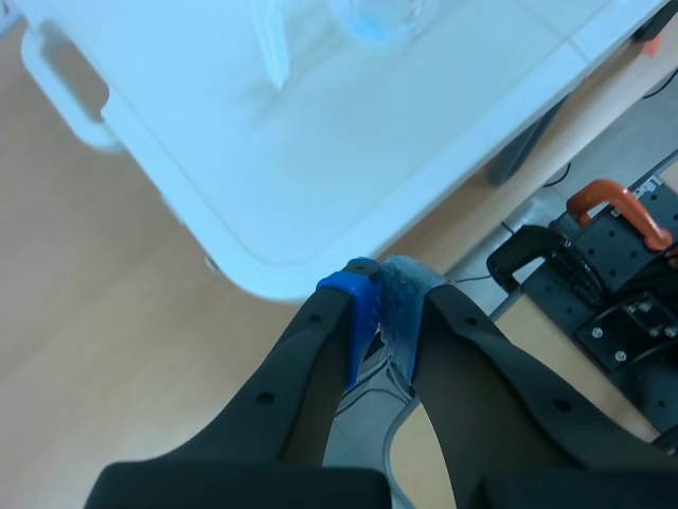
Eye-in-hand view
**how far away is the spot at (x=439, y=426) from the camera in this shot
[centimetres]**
9.8 centimetres

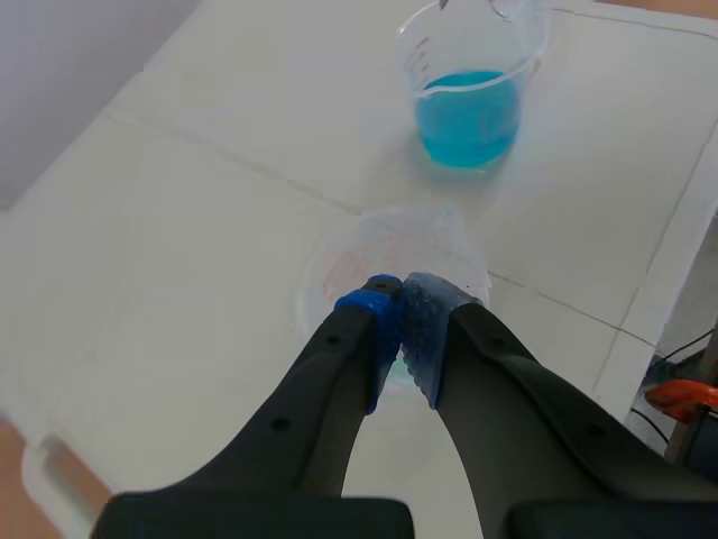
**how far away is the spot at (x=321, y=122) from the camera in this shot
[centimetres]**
39.8 centimetres

